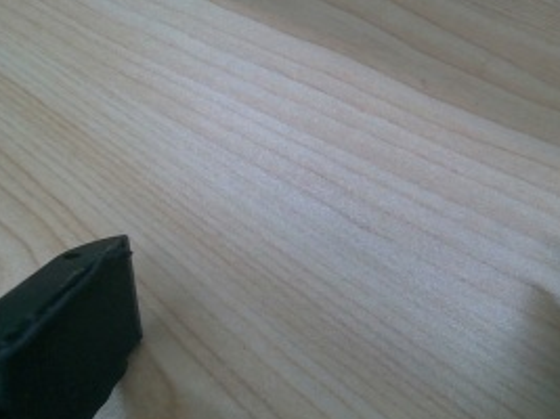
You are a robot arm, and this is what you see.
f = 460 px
Can you tell how far pixel column 40, row 292 is from the camera (mm)? 67
Pixel column 70, row 47 or pixel column 345, row 367, farther from camera? pixel column 70, row 47
Work out how far pixel column 135, row 350 is from the camera's viewpoint. Give it in mm. 99
Find the depth of pixel column 105, row 340. Give it in mm. 75
i need the depth for pixel column 38, row 135
Give it in mm. 127
please estimate depth for pixel column 78, row 177
Give it in mm. 120
